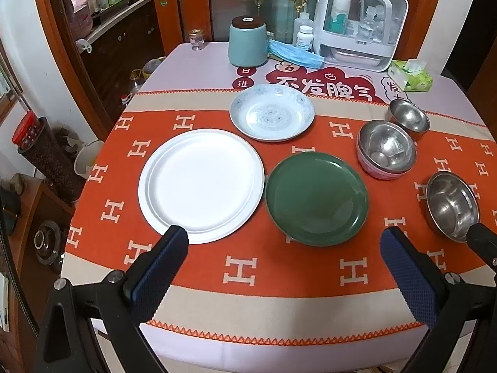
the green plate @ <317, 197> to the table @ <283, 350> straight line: 255 millimeters
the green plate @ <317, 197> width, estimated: 176 millimeters
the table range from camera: 240 millimeters
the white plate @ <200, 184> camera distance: 384 millimeters
